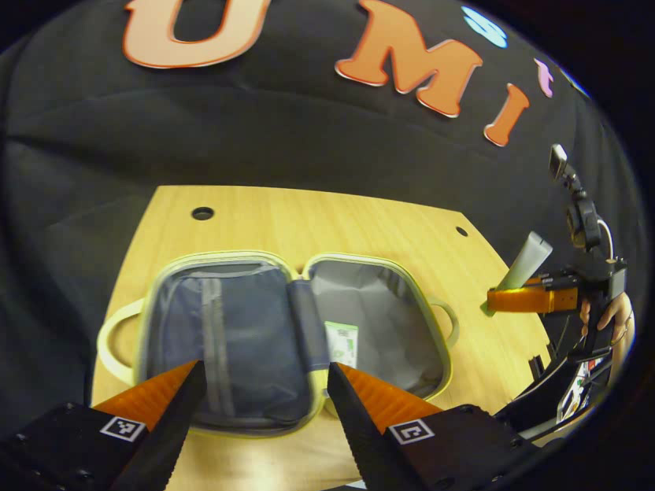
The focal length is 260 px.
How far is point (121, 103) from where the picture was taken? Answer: 0.328 m
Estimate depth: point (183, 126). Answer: 0.449 m
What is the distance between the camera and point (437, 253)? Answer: 0.737 m
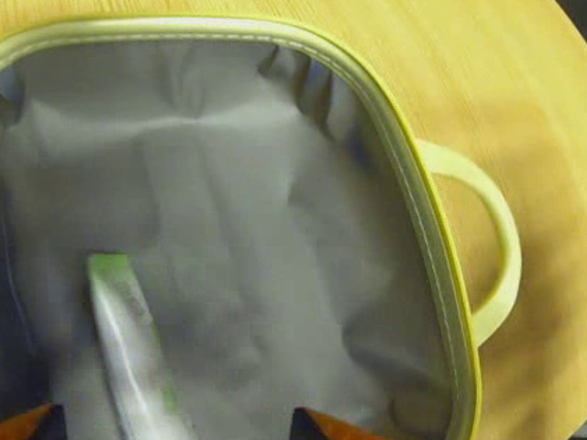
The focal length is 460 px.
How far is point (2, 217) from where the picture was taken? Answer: 0.191 m
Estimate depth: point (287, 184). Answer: 0.272 m
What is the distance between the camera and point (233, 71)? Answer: 0.246 m
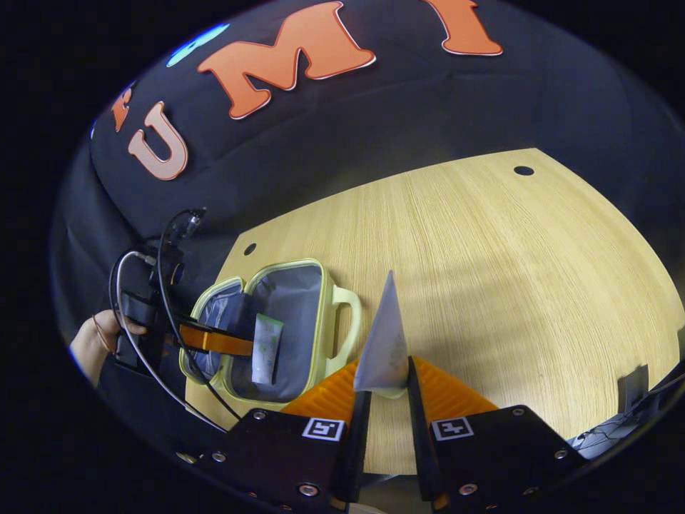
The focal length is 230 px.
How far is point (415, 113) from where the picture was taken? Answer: 0.423 m
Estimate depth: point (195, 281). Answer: 0.911 m
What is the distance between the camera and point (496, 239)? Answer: 0.348 m
